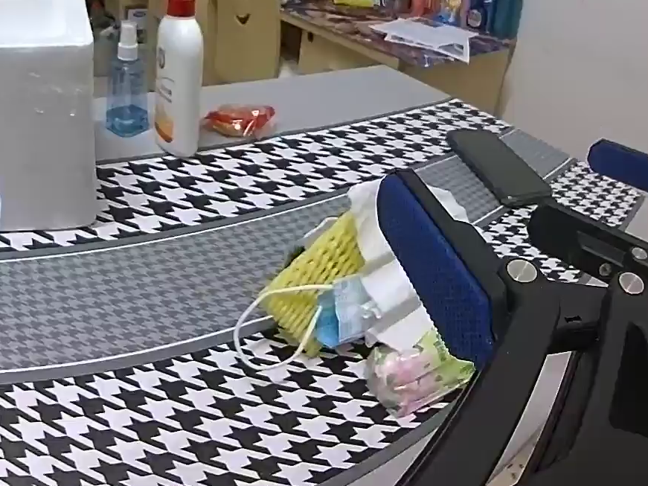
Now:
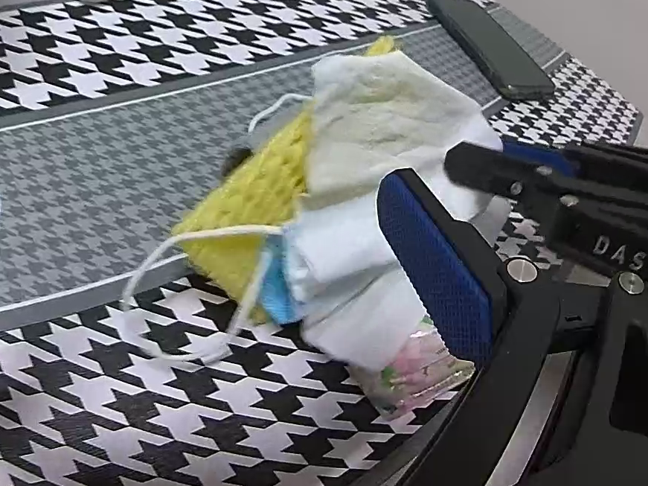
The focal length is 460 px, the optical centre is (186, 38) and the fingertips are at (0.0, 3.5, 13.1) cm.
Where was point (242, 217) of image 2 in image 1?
[302, 282]
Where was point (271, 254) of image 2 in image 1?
[322, 306]
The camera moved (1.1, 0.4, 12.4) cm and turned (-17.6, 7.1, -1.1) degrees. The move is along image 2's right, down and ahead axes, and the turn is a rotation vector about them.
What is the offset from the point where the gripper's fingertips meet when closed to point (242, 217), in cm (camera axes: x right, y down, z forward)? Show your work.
Match in image 1: (302, 282)
Lens distortion: too large to triangulate
Estimated depth ≈ 14.6 cm
Right of the camera ≈ 1.9 cm
Down from the camera ≈ 6.0 cm
From the fingertips = (right, down, depth) - fingertips = (1.9, 6.0, 14.6) - (0.0, 3.5, 13.1) = (1.9, 2.5, 1.5) cm
Between the fingers? no
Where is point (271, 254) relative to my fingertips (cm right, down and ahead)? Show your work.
Match in image 1: (322, 306)
Lens distortion: too large to triangulate
Estimated depth ≈ 14.7 cm
Right of the camera ≈ 3.0 cm
Down from the camera ≈ 7.6 cm
From the fingertips = (right, down, depth) - fingertips = (3.0, 7.6, 14.7) - (0.0, 3.5, 13.1) = (3.0, 4.1, 1.6) cm
Between the fingers? no
